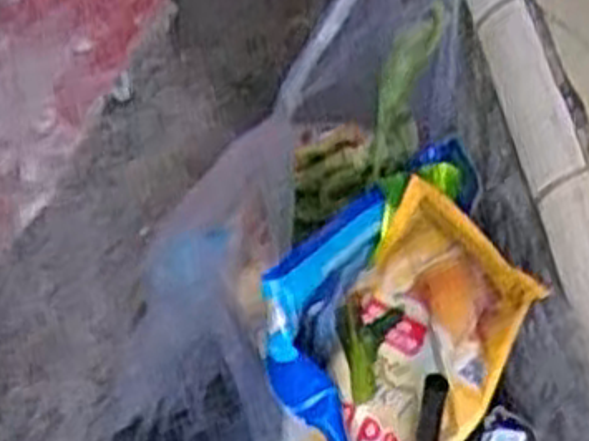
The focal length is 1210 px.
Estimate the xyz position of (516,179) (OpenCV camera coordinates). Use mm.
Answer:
(85, -15, 467)

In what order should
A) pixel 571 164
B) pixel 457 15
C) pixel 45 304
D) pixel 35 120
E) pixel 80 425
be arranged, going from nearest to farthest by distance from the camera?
pixel 35 120, pixel 571 164, pixel 457 15, pixel 80 425, pixel 45 304

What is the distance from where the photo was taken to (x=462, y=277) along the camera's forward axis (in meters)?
0.461

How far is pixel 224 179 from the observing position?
0.608 metres

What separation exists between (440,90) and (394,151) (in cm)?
3.3

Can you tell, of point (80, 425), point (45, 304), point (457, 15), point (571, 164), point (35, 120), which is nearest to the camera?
point (35, 120)

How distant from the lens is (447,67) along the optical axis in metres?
0.533

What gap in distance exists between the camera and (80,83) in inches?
9.23

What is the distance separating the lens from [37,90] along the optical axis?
9.55 inches

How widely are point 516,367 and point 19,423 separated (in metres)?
0.351

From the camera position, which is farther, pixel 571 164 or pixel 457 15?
pixel 457 15

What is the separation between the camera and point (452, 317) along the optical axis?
45.9 centimetres

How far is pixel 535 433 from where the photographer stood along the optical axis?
1.429 feet

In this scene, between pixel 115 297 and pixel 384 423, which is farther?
pixel 115 297

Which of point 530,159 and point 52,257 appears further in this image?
point 52,257

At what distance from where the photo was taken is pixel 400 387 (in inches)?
18.57

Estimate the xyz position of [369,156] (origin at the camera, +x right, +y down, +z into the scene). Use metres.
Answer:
(0.033, -0.028, 0.545)

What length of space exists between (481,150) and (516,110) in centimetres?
2.5

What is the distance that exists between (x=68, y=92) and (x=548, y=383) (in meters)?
0.243

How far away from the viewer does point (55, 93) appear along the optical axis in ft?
0.777

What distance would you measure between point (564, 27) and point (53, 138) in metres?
0.304

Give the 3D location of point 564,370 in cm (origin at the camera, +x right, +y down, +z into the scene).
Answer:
(9.2, 5.1, 41.4)

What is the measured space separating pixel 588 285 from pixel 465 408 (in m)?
0.068
